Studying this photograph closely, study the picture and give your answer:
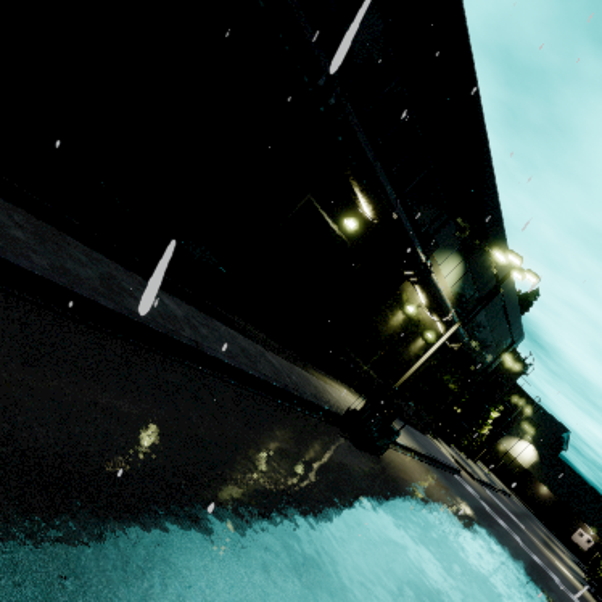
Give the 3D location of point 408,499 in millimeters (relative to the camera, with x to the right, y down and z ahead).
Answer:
(3389, 6389, 16249)

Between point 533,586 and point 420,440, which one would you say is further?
point 420,440

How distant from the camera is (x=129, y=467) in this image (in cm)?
568

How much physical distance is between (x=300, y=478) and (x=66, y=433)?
5549 millimetres

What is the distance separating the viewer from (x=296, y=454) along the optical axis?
35.9 ft

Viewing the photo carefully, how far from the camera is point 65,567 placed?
391 cm

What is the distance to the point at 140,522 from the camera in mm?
5061

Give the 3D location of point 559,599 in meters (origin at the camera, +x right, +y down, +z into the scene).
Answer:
(12.82, 14.95, 25.40)

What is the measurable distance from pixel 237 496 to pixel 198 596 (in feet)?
7.65

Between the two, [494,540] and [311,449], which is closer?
[311,449]

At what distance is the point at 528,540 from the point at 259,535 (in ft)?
136

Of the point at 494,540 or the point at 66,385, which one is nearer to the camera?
the point at 66,385

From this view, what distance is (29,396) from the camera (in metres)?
5.32

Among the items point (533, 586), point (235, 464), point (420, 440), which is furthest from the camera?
point (420, 440)

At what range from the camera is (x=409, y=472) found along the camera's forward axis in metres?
21.0

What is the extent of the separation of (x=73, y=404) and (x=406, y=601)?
682 cm

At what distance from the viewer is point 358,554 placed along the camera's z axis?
8.98 metres

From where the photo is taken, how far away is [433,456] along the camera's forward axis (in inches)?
1240

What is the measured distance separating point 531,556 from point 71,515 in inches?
1388

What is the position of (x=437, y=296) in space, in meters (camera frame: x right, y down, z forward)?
(5.89, -0.06, 22.41)

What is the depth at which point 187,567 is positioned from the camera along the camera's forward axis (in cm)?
506

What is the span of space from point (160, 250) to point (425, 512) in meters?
11.9

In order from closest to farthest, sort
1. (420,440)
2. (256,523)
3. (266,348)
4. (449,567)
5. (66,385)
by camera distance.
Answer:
(66,385) < (256,523) < (449,567) < (266,348) < (420,440)
